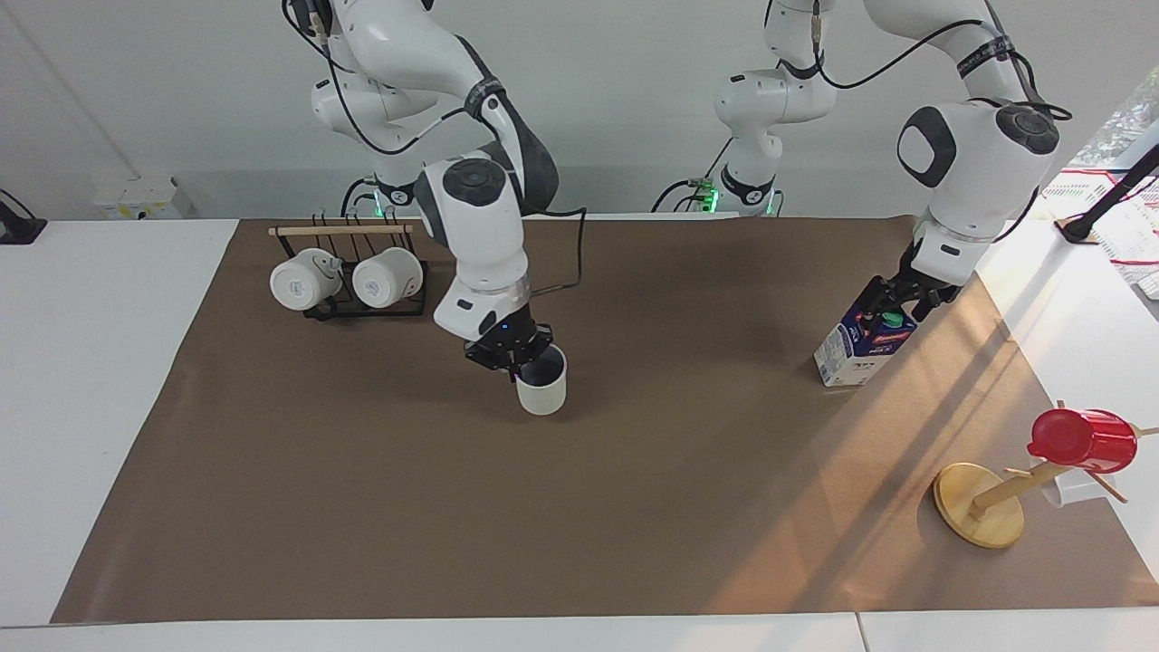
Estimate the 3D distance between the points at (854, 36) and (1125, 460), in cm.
136.6
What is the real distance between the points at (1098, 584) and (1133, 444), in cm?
33.9
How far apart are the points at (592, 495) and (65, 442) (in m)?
0.87
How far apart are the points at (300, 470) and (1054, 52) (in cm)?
224.6
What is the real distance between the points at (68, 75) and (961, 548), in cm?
235.9
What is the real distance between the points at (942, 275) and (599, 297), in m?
0.60
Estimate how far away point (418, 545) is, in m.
0.83
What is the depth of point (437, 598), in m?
0.79
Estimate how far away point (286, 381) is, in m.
0.99
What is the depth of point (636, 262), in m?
1.18
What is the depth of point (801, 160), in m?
1.92
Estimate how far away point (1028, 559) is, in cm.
84.5
